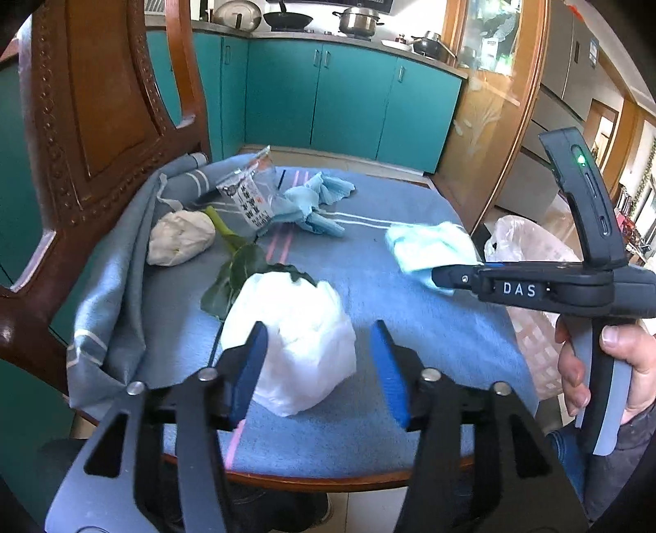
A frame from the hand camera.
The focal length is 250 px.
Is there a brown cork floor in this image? No.
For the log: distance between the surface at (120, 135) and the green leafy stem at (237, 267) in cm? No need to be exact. 19 cm or so.
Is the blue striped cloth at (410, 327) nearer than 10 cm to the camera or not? No.
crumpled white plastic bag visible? Yes.
